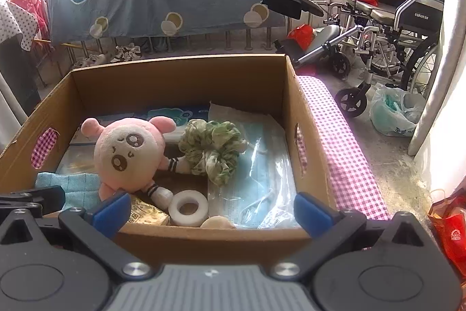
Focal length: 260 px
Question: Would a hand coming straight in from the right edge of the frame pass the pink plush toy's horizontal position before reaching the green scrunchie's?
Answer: no

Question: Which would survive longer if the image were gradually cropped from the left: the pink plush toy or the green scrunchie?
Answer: the green scrunchie

